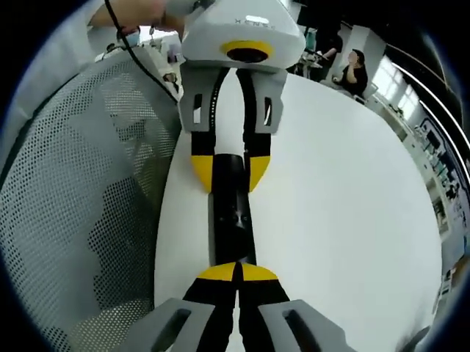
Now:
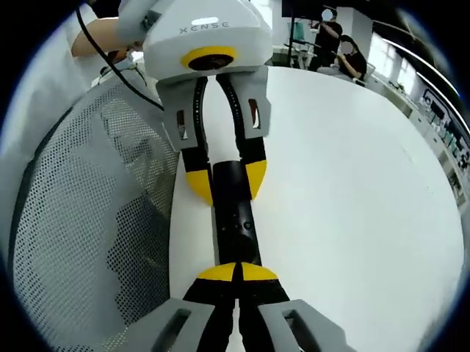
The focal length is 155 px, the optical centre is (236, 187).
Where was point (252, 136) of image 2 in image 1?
[262, 131]
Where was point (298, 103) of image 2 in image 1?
[301, 109]
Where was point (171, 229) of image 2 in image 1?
[164, 212]
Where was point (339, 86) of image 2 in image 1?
[342, 100]
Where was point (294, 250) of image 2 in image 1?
[287, 247]
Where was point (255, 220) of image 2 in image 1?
[252, 214]
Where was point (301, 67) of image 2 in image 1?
[304, 75]
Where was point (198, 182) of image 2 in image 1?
[202, 166]
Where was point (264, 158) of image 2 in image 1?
[268, 154]
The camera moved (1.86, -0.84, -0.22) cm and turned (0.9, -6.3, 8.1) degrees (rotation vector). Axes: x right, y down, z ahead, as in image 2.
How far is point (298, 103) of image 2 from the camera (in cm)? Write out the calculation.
In image 1: (301, 109)
Lens distortion: too large to triangulate
Estimated depth ≈ 31.0 cm
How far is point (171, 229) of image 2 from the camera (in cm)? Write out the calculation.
In image 1: (164, 212)
Lens distortion: too large to triangulate
Estimated depth ≈ 16.4 cm
